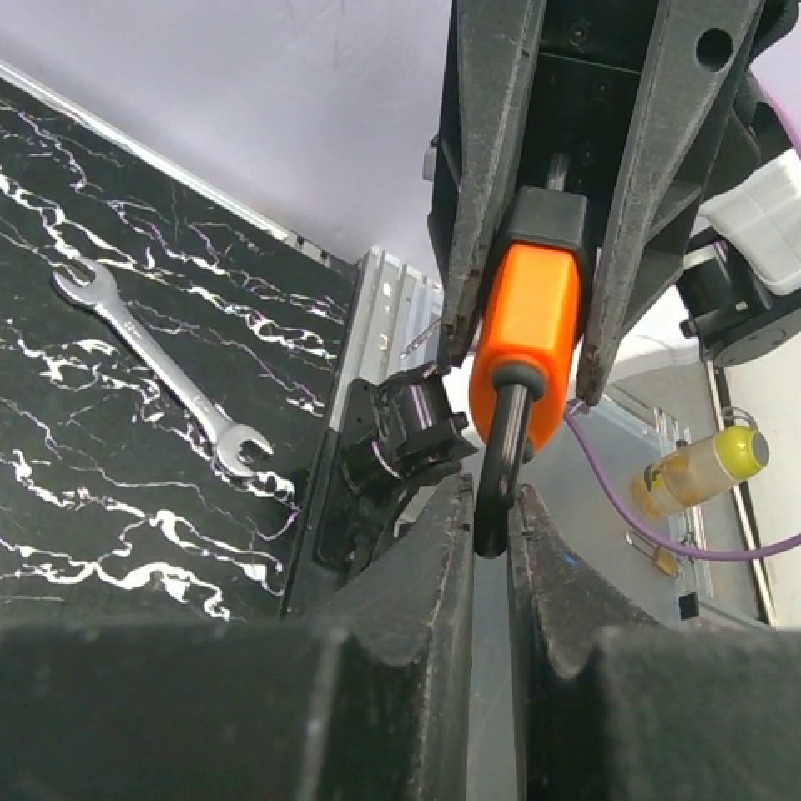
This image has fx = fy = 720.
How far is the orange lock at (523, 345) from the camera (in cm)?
14.2
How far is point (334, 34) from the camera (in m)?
0.625
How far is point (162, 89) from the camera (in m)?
0.664
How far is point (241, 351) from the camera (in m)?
0.646
